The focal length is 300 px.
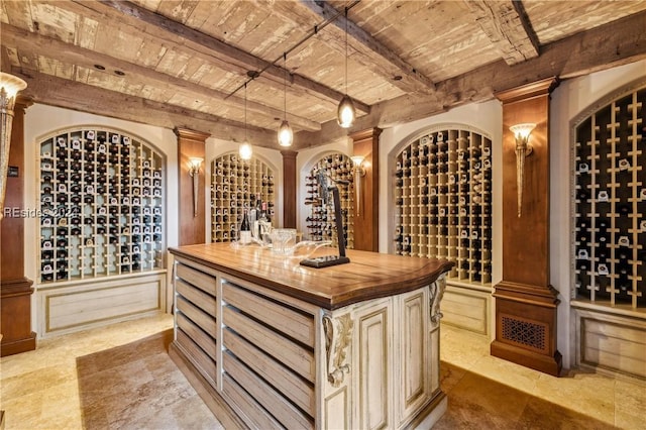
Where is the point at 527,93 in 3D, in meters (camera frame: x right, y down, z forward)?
(1.90, -1.13, 2.79)

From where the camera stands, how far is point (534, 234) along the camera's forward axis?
9.05 feet

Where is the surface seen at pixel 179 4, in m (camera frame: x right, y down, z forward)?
(-1.02, -1.50, 2.14)

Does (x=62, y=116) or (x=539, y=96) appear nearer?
(x=539, y=96)

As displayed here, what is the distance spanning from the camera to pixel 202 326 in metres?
2.34

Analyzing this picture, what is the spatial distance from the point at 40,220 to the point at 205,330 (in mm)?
2593

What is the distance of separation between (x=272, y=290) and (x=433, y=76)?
302 cm

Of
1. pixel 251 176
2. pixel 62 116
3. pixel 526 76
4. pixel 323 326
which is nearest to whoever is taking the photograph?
pixel 323 326

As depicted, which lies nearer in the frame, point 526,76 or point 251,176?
point 526,76

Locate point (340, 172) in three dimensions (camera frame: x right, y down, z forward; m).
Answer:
(0.29, -0.71, 4.95)

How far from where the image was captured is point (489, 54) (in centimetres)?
287

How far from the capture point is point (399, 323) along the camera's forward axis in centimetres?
172

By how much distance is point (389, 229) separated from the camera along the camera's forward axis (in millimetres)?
4148

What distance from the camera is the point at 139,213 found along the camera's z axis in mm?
4031

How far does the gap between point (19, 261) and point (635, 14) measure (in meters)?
5.87

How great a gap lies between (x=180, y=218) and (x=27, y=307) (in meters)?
1.79

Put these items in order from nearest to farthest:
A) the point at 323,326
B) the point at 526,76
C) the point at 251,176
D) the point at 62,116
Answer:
the point at 323,326 → the point at 526,76 → the point at 62,116 → the point at 251,176

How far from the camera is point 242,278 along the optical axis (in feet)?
5.93

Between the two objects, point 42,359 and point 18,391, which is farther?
point 42,359

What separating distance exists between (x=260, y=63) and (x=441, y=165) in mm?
2355

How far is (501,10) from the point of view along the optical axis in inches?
82.4

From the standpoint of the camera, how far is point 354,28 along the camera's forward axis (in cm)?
237

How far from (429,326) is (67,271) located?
4.03 m
